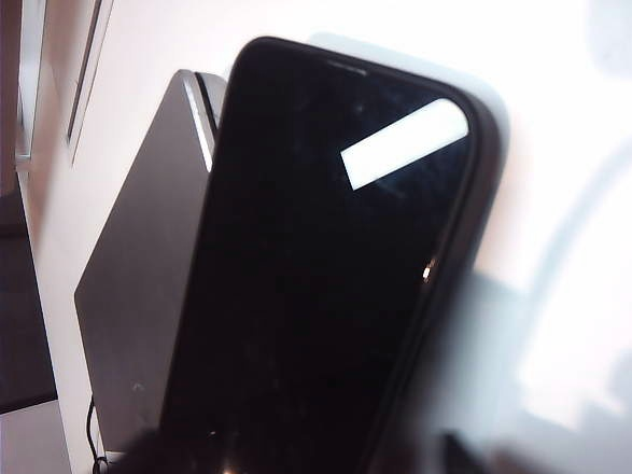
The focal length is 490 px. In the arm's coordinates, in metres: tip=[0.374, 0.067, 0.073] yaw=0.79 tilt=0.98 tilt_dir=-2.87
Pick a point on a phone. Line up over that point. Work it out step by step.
Phone: at (323, 280)
Spot straight below the gripper: (385, 419)
Offset right in the picture ≈ -0.020 m
Offset up in the picture ≈ 0.028 m
Picture right, in the arm's axes = (cos(yaw), sin(yaw)) = (cos(0.79), sin(0.79)) = (0.704, 0.710)
Picture up, in the arm's axes = (-sin(yaw), cos(yaw)) = (-0.710, 0.704)
Move = offset right · picture right + offset up · picture up = -0.020 · (0.704, 0.710) + 0.028 · (-0.710, 0.704) = (-0.034, 0.006) m
Goal = tip + move = (0.374, 0.067) + (-0.034, 0.006) = (0.340, 0.073) m
Length of the move = √((-0.034)² + 0.006²) = 0.035 m
Lined up to begin with (within 0.02 m)? 0.035 ≥ 0.02, so no
